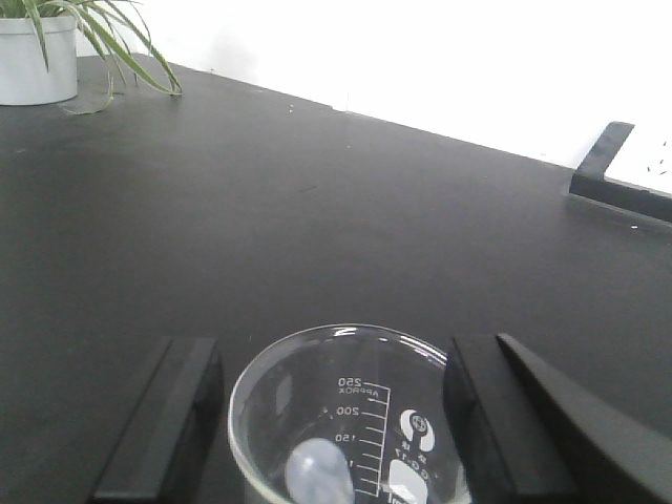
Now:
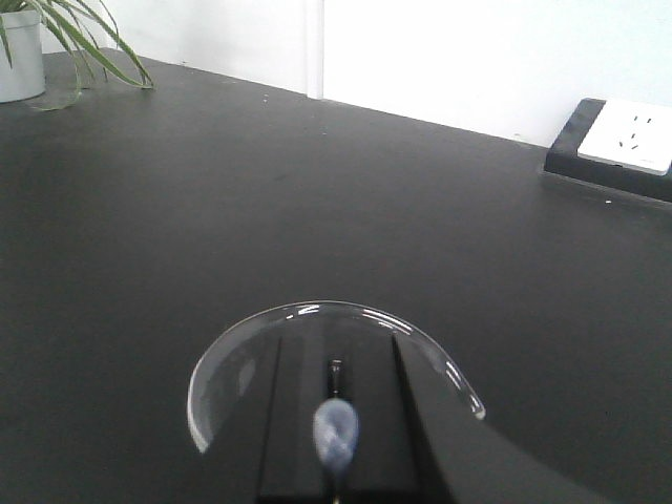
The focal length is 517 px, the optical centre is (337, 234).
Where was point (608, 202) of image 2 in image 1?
[634, 227]
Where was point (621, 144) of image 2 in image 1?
[648, 169]
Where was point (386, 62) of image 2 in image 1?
[413, 77]
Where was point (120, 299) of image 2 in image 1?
[146, 306]
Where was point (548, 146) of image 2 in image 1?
[574, 168]
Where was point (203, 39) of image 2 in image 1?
[232, 48]
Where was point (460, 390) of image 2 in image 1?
hidden
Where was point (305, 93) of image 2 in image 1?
[330, 105]
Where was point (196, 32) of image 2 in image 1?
[226, 41]
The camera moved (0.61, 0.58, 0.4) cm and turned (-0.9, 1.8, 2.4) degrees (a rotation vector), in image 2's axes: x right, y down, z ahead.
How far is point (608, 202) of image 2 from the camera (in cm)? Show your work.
Match in image 1: (634, 227)
Lens distortion: small
Corrected for the turn = (634, 227) rotated by (0.9, -1.8, -2.4) degrees = (612, 207)
Parallax in y = 207 - 202 = 5 px, too small to triangulate
Depth by eye ≈ 51.1 cm
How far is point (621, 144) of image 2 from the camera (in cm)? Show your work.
Match in image 1: (648, 169)
Lens distortion: small
Corrected for the turn = (648, 169) rotated by (0.9, -1.8, -2.4) degrees = (624, 150)
Parallax in y = 150 - 144 = 6 px, too small to triangulate
Depth by eye ≈ 54.2 cm
